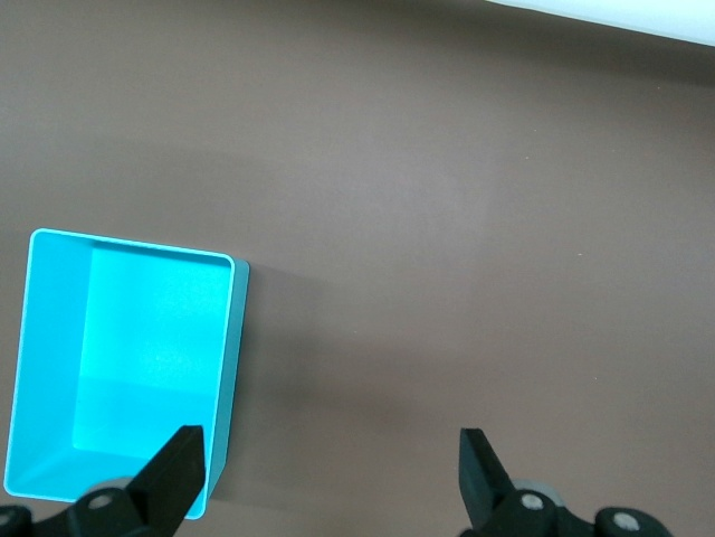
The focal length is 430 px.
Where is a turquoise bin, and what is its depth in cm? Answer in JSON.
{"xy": [130, 336], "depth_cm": 61.2}
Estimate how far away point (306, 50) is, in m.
0.59
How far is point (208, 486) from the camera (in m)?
0.54
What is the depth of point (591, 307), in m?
0.61
